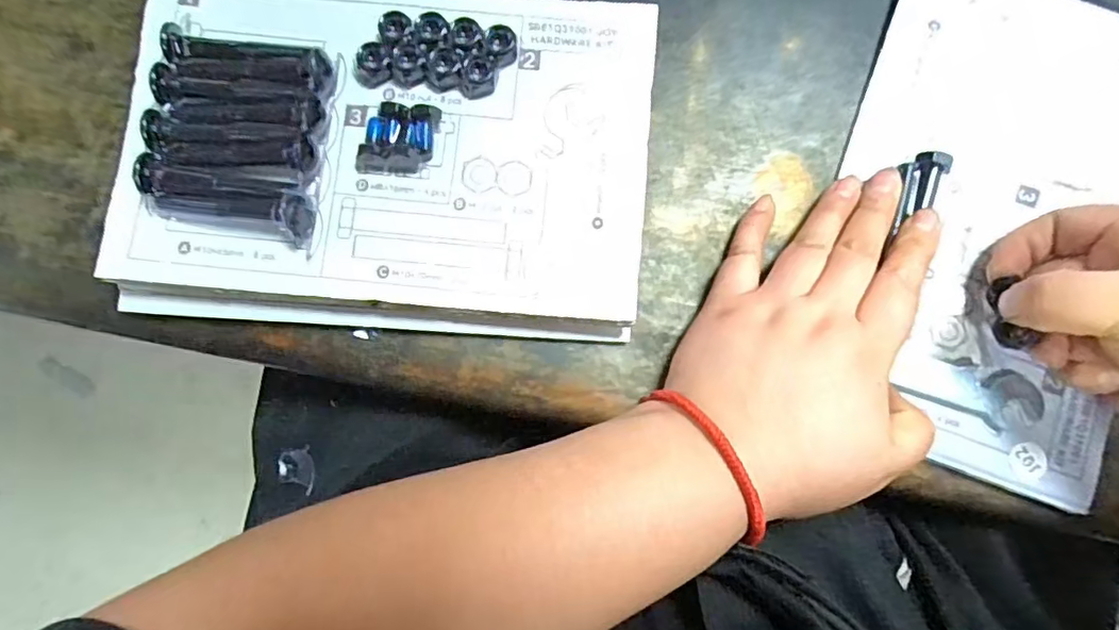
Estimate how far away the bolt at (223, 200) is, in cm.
26.5
